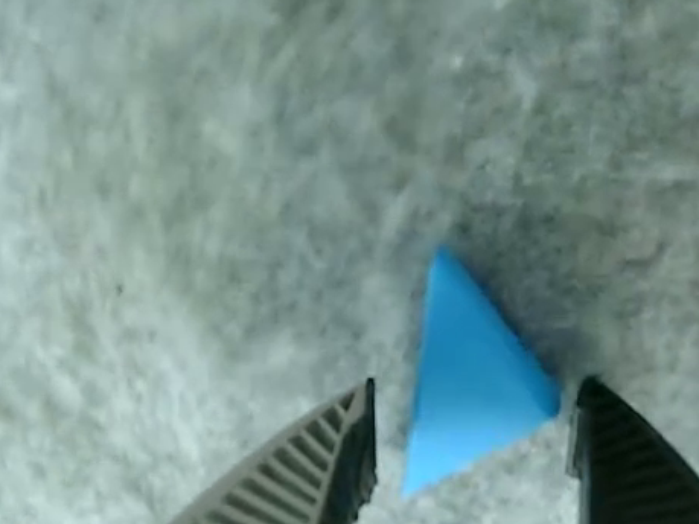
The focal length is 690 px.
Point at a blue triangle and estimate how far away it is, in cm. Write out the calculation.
Position in the image: (483, 392)
Edge pixels: (420, 371), (557, 388)
Span in the image = √((557 - 420)² + (388 - 371)²) = 138 px
True span ≈ 2.4 cm
Distance from the camera = focal length · true span / span in the image = 690 · 2.4 / 138 = 12.0 cm
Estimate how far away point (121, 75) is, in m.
0.112
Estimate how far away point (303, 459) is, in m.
0.099
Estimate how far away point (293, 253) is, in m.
0.115
